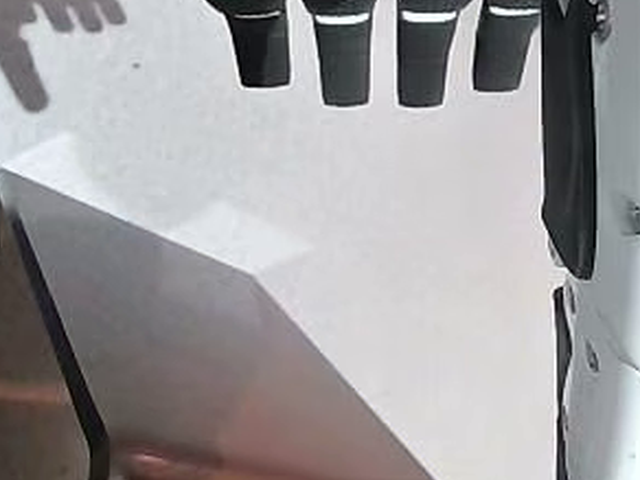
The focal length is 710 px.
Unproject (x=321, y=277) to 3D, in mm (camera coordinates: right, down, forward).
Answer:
(1, 40, 811)

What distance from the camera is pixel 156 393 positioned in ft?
1.24

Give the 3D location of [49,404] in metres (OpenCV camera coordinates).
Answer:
(-0.128, 0.076, 0.370)

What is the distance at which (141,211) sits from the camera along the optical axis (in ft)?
2.22

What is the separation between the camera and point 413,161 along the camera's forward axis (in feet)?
2.76

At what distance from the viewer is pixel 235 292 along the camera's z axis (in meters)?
0.66

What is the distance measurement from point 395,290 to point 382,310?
2.8 cm

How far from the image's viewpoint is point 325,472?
1.313 feet

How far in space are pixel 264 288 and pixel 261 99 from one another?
20.0cm

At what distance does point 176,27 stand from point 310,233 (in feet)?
0.86

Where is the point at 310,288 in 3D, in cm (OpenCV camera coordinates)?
(-1.0, 5.1, 80.7)

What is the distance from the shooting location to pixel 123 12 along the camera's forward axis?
2.029 ft

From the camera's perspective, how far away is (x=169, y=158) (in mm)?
679

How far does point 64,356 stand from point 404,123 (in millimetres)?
533

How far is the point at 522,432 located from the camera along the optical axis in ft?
3.57

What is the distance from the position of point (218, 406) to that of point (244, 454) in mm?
45

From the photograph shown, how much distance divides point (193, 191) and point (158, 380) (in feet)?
1.08

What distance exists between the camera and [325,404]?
0.51 metres
